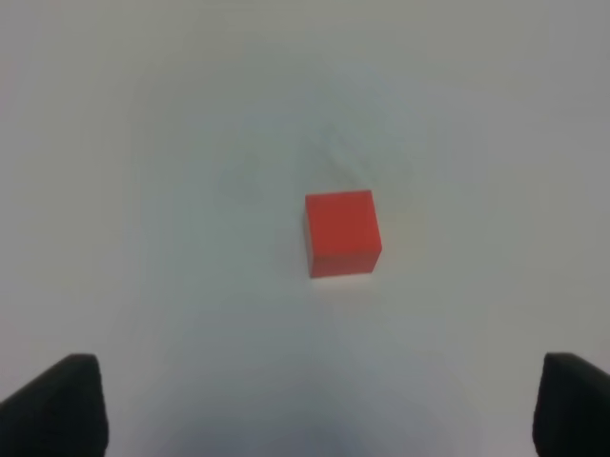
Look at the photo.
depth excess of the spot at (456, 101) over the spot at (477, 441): 11.1 centimetres
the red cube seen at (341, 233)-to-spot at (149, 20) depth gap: 12.6 centimetres
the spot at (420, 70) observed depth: 44.5 centimetres
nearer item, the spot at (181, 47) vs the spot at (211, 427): The spot at (211, 427)
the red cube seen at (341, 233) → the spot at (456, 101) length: 16.9 centimetres
